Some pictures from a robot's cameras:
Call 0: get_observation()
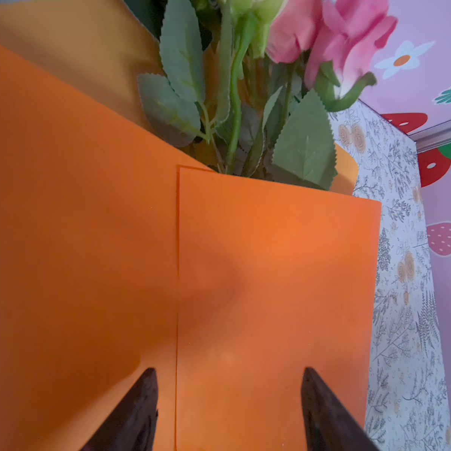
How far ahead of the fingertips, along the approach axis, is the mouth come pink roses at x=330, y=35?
120 mm
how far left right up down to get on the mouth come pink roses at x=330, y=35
right 60 mm / up 120 mm
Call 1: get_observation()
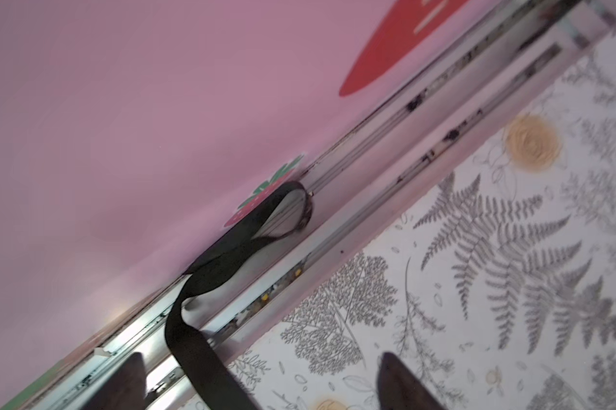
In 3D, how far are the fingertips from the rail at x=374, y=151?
226 mm
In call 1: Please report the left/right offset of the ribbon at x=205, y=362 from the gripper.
left 40 mm
